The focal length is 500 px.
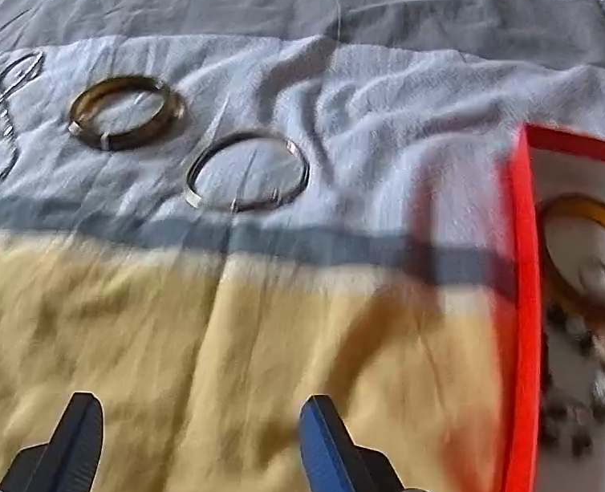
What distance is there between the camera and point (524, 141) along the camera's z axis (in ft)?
0.765

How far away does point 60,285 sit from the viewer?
0.227 metres

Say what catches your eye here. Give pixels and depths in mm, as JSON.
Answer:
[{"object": "bedspread", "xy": [111, 311], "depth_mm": 221}]

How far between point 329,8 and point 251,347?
0.305 metres

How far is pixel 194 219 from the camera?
0.841 feet

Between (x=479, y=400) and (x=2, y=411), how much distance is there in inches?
8.13

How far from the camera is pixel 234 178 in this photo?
27.5cm

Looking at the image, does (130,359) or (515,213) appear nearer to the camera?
(130,359)

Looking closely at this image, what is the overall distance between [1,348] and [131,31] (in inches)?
11.53

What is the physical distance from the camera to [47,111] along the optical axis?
1.047ft

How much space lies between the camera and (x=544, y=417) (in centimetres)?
18.9

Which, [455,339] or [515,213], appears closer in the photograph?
[455,339]

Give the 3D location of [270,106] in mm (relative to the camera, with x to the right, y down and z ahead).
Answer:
(-18, -90, 312)

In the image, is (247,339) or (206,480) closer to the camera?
(206,480)

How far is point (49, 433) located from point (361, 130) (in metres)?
0.235

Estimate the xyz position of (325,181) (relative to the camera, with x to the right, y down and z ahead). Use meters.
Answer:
(0.013, -0.035, 0.268)

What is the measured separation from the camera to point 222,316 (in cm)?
21.9

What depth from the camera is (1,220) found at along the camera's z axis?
0.843ft
